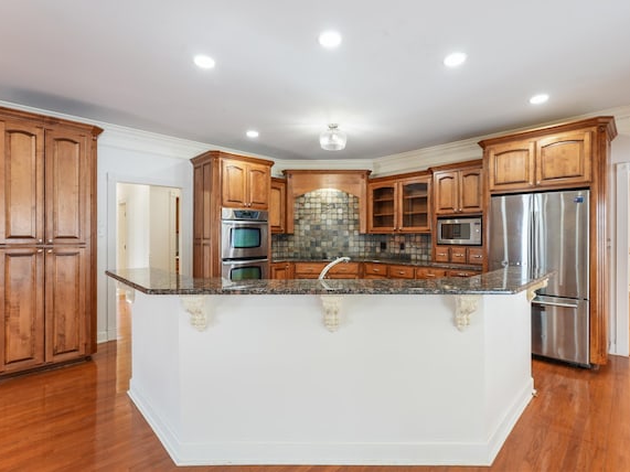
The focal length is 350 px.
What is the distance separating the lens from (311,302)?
195 centimetres

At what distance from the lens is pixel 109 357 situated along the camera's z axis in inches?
145

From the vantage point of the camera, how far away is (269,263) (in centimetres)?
485

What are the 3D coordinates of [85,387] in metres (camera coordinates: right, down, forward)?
(-1.91, 1.27, 2.97)

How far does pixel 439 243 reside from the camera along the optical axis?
4529 mm

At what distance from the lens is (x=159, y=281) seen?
208 cm

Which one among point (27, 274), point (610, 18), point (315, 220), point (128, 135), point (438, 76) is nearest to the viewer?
point (610, 18)

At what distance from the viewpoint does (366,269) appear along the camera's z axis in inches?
205

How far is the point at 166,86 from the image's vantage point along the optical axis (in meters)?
3.01

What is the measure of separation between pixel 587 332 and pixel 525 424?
1.52 metres

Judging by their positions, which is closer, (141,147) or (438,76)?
(438,76)

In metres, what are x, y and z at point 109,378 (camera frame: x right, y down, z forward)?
(-1.81, 1.27, 3.14)

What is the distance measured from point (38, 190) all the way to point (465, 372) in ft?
12.5

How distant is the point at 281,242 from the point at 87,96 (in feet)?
10.7

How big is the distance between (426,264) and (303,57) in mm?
3028

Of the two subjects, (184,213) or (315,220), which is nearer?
(184,213)

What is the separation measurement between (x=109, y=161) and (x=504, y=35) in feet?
13.5

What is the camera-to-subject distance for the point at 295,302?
6.40 ft

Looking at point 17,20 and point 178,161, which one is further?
point 178,161

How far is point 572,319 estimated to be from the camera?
3253 millimetres

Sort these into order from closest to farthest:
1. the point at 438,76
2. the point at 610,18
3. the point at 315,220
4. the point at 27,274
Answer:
the point at 610,18, the point at 438,76, the point at 27,274, the point at 315,220

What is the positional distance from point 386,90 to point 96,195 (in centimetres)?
308

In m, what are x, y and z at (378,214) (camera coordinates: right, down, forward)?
(1.02, -0.34, 5.44)
